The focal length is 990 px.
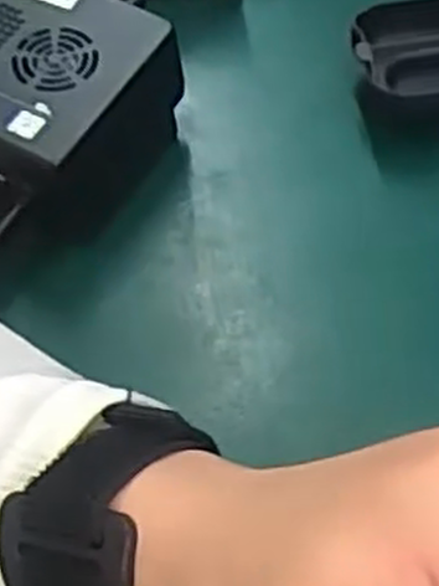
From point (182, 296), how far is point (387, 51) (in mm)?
137

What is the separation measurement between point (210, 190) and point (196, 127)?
0.035 metres

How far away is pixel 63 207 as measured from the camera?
1.197ft

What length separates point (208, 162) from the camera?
399 millimetres

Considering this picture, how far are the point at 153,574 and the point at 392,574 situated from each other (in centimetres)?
6.2

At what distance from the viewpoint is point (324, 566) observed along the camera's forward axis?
178 millimetres

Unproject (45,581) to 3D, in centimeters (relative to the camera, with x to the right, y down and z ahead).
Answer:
(-4.0, 6.7, 23.0)

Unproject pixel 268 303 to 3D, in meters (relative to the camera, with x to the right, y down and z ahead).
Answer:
(0.018, 0.004, 0.360)

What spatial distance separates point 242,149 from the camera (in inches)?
15.75

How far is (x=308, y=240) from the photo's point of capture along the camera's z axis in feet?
1.233

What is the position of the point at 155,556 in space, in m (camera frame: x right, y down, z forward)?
(-0.014, 0.057, 0.215)

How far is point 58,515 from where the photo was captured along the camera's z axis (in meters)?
0.222

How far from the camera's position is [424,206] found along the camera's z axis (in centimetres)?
38.4

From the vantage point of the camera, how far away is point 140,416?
249 mm

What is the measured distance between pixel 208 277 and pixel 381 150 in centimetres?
9.3

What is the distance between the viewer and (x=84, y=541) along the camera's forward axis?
218 millimetres

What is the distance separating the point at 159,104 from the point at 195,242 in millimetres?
53

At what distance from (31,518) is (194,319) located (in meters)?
0.141
